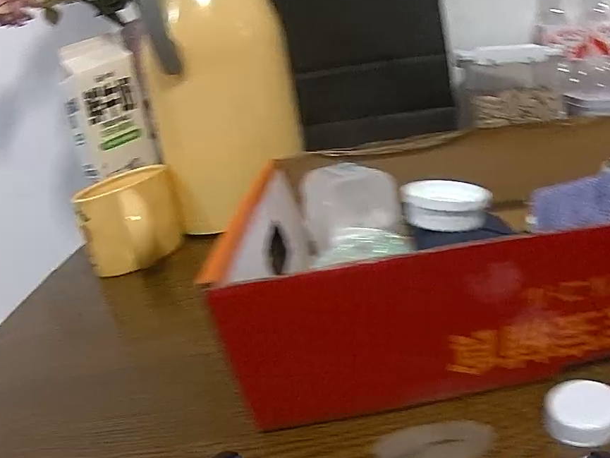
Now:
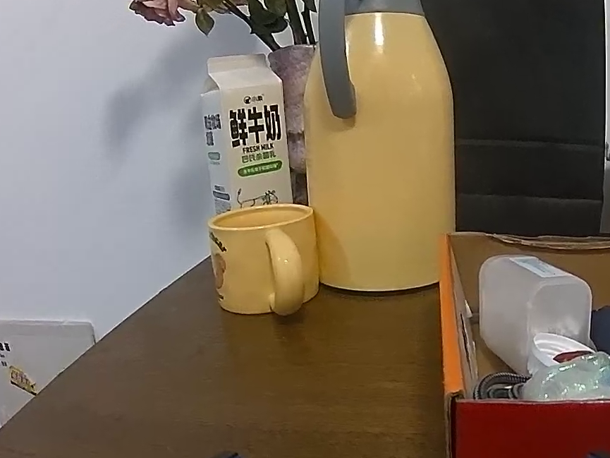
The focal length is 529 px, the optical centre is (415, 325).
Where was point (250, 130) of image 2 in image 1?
[106, 106]
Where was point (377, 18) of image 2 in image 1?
out of view
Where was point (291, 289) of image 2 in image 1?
[143, 242]
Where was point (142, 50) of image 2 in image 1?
[11, 54]
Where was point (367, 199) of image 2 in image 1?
[209, 145]
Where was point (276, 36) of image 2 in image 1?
[120, 13]
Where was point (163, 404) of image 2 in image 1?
[42, 367]
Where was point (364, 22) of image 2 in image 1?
out of view
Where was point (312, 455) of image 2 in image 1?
[155, 382]
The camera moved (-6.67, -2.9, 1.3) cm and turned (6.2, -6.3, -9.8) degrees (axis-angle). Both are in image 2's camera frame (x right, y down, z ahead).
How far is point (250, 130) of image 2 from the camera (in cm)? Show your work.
Same point in image 1: (106, 106)
Lens distortion: too large to triangulate
Depth: about 50.0 cm
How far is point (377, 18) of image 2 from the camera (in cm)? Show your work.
Same point in image 1: out of view, so can't triangulate
Depth: about 39.2 cm
